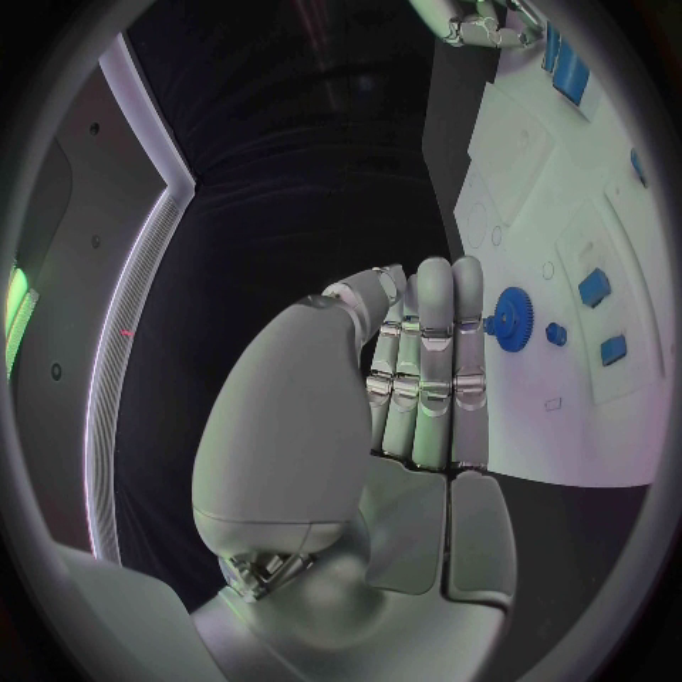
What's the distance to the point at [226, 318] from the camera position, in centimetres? 79.0 centimetres
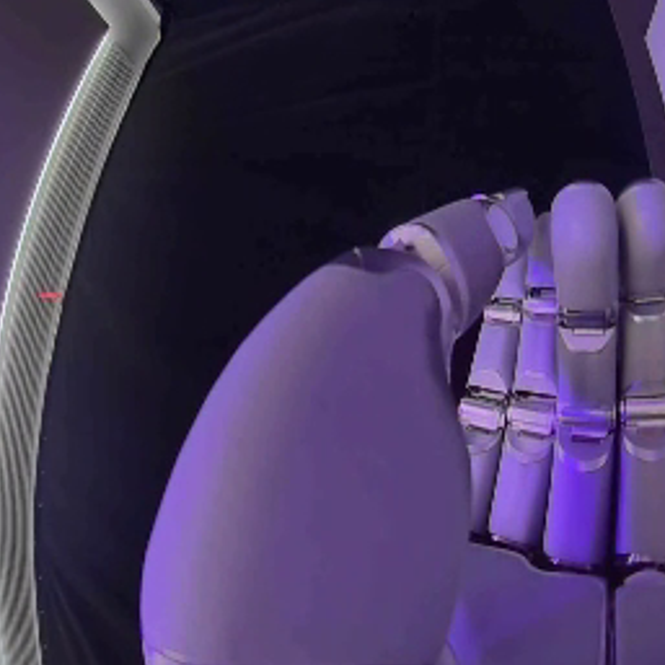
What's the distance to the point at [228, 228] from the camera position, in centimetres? 92.3 centimetres
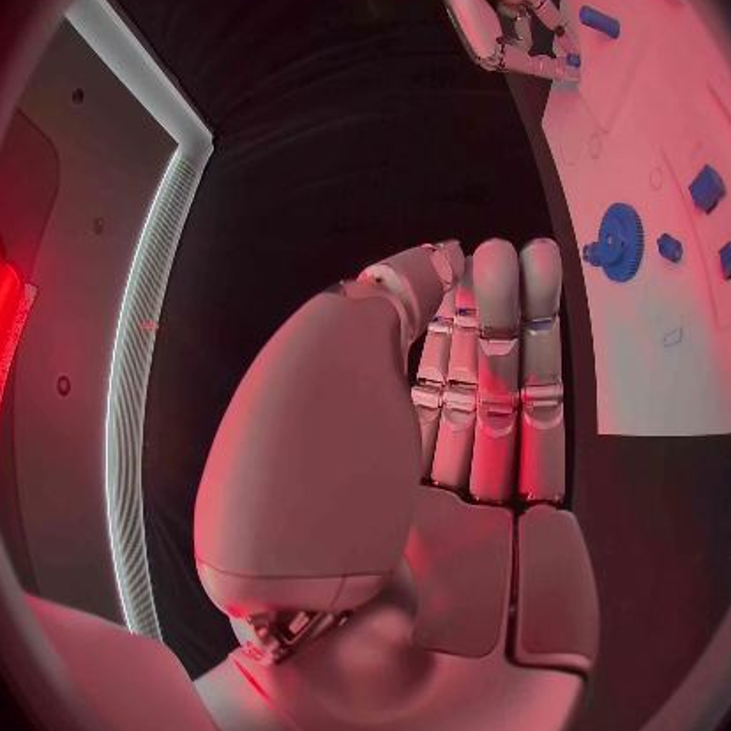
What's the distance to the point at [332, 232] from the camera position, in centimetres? 74.6 centimetres
